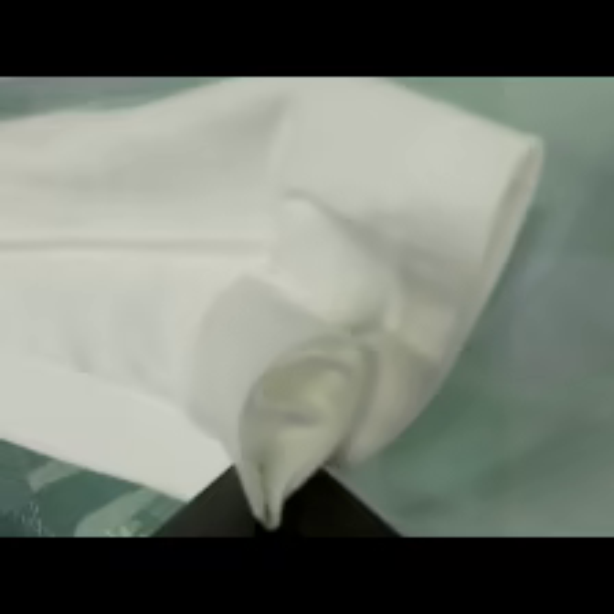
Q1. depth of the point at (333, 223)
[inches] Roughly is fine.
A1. Approximately 8 inches.

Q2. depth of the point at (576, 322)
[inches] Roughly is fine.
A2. Approximately 6 inches.

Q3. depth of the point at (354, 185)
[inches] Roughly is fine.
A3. Approximately 7 inches.

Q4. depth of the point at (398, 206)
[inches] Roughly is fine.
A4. Approximately 7 inches.

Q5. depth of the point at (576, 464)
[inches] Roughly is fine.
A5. Approximately 7 inches.

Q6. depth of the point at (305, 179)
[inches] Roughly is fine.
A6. Approximately 8 inches.

